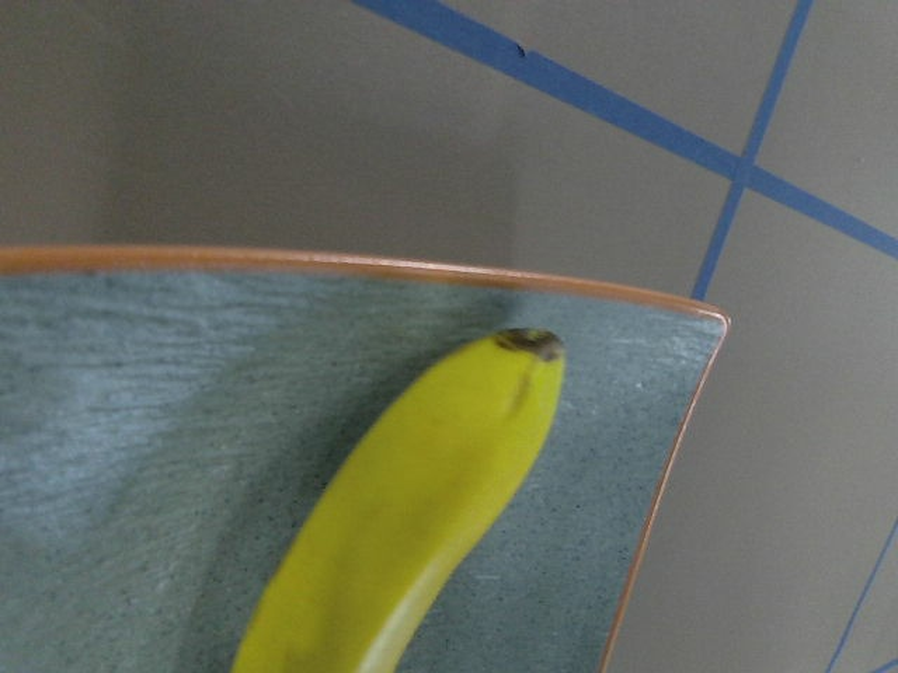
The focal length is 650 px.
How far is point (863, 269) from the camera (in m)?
0.379
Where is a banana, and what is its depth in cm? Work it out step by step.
Position in the image: (441, 463)
Edges: (341, 468), (466, 553)
Size in pixels = √((466 - 341)² + (553 - 468)²) = 151 px
True size ≈ 3.5 cm
Distance from the camera = focal length × true size / size in pixels = 650 × 3.5 / 151 = 15.1 cm
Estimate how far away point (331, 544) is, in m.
0.146
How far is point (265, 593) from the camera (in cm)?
14.9
